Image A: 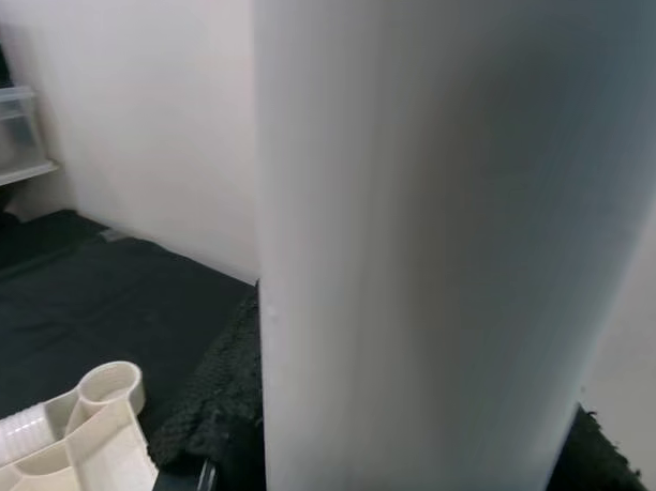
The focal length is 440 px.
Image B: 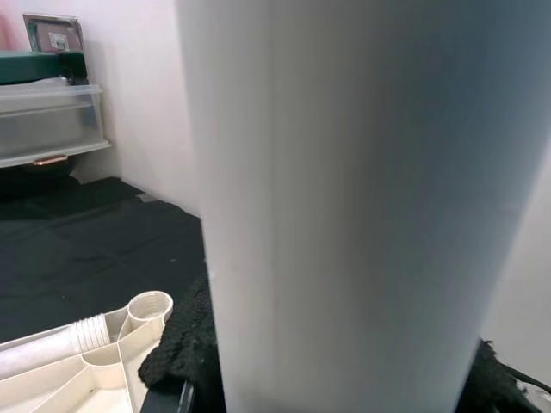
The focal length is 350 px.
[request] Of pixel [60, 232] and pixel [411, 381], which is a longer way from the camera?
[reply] pixel [60, 232]
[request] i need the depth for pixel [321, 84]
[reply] 4.3 cm
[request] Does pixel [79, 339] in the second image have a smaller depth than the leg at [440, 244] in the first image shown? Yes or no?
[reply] no
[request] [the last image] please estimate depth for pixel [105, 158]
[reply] 89.9 cm
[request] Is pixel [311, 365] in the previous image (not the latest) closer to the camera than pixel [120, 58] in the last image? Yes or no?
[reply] yes
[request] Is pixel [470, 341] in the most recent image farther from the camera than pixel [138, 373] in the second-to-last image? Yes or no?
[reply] no
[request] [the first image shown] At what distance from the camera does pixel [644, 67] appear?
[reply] 4.3 cm
